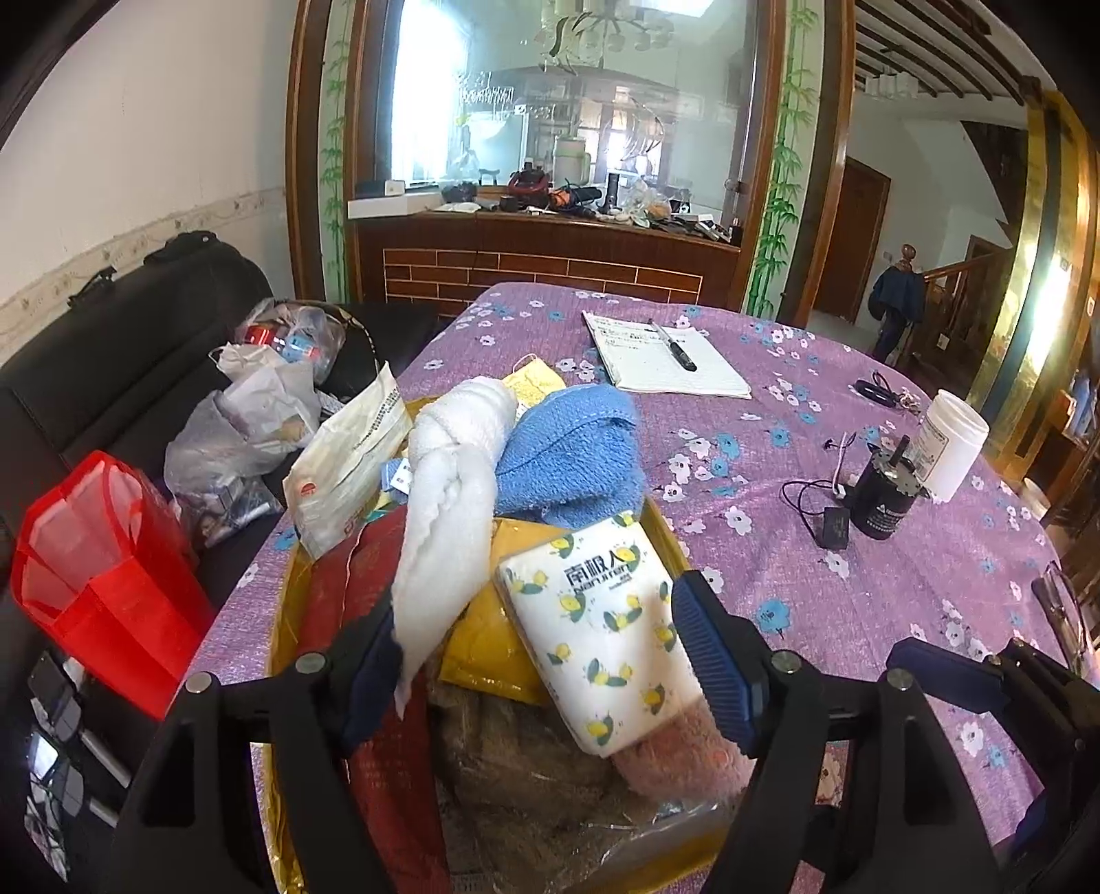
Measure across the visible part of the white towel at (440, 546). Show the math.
Actual size ≈ 2.5 cm
Edges: (403, 540), (489, 554)
Size in the image = √((489 - 403)² + (554 - 540)²) = 87 px
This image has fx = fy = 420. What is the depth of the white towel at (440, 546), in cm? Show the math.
Distance = focal length · actual size / size in the image = 420 · 2.5 / 87 = 12.1 cm
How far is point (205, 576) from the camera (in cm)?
51.4
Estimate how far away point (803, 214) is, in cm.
104.3
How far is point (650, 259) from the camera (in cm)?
107.9
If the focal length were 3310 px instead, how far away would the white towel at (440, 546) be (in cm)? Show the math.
Distance = focal length · actual size / size in the image = 3310 · 2.5 / 87 = 95.1 cm
